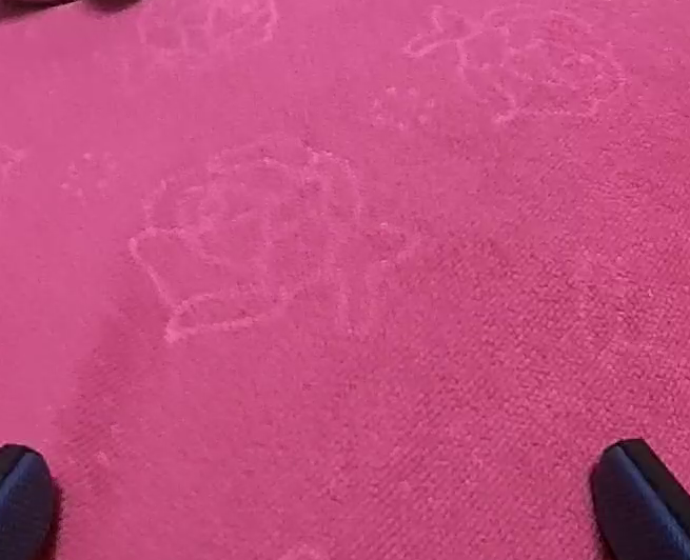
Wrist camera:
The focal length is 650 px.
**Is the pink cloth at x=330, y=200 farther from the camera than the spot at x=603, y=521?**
Yes

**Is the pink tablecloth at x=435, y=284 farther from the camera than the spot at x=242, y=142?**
No

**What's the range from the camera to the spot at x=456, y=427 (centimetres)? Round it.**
The distance from the camera to the spot at x=456, y=427 is 13 cm.

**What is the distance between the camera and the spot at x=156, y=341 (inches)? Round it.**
In camera coordinates, the spot at x=156, y=341 has a depth of 6 in.

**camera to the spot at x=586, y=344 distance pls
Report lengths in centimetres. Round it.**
Relative to the camera, the spot at x=586, y=344 sits at a depth of 13 cm.

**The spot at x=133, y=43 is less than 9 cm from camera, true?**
No

